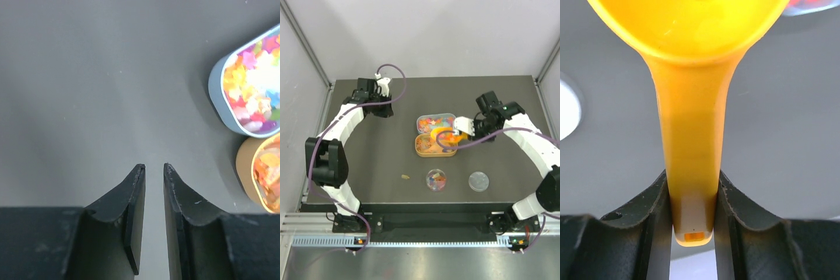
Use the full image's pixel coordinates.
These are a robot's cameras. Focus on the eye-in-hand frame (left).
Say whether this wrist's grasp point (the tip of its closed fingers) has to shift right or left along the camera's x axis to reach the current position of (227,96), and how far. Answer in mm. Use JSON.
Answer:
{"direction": "right", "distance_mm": 90}

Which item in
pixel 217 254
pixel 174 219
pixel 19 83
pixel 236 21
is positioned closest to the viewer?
pixel 217 254

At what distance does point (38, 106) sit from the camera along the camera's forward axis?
0.838 feet

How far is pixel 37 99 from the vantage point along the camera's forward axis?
254 mm

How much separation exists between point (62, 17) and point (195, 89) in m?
0.169

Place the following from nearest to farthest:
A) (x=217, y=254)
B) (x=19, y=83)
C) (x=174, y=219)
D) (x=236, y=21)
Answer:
(x=217, y=254)
(x=174, y=219)
(x=19, y=83)
(x=236, y=21)

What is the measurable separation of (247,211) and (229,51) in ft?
0.696

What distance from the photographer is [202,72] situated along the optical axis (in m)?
0.273

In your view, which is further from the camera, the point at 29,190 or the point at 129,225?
the point at 29,190

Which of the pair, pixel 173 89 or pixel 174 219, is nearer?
pixel 174 219

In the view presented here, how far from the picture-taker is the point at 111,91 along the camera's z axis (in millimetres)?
263

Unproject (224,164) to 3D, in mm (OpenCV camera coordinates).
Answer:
(110, 31, 290)

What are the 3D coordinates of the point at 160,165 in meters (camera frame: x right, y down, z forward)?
(0.026, 0.032, 0.280)

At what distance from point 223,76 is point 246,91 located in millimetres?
51

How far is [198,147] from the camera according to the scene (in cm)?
28.3

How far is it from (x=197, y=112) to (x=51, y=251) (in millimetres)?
265

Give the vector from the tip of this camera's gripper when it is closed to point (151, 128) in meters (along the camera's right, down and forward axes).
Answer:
(0.005, -0.033, 0.124)

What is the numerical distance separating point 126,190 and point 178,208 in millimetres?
29

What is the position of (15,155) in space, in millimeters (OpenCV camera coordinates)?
(-138, 17, 258)

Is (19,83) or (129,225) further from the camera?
(19,83)

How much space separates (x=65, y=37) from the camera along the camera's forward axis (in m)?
0.251

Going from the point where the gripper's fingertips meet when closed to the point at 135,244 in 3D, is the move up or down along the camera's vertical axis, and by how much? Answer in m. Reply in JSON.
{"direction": "down", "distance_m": 0.018}

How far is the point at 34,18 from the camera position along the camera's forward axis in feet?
0.806

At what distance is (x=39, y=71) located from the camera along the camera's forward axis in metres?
0.252

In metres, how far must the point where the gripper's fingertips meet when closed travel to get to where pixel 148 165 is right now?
0.130

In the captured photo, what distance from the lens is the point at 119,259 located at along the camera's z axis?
61mm
